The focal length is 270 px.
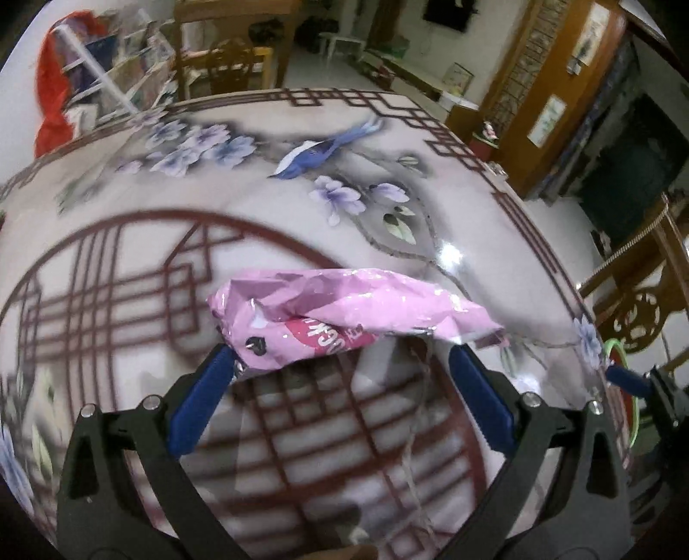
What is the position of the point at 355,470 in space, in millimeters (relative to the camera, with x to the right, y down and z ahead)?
(7, 103, 109)

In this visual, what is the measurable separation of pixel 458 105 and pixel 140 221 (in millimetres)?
2476

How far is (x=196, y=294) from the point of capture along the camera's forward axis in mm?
144

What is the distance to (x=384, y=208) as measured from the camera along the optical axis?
0.216 metres

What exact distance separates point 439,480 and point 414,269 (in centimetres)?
14.5

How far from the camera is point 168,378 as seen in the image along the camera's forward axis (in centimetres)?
11.3

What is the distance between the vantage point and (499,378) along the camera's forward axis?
0.260ft

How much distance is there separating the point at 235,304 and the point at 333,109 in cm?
31.0

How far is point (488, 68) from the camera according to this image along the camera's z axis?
1631mm

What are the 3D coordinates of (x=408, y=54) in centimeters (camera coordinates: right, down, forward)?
(82.9, -269.9, 240.9)

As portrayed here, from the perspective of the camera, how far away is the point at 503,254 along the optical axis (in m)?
0.219

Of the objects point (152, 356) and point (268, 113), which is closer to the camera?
point (152, 356)

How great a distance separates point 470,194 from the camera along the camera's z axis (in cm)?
26.2

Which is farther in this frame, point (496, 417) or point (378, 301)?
point (378, 301)

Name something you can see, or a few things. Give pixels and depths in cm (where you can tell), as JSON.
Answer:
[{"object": "crumpled pink plastic wrapper", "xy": [345, 310], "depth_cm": 12.4}, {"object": "patterned glass table", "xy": [388, 207]}]

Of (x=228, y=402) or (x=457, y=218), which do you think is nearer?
(x=228, y=402)

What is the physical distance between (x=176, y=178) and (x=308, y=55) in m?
4.440

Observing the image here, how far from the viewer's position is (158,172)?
19.4 cm
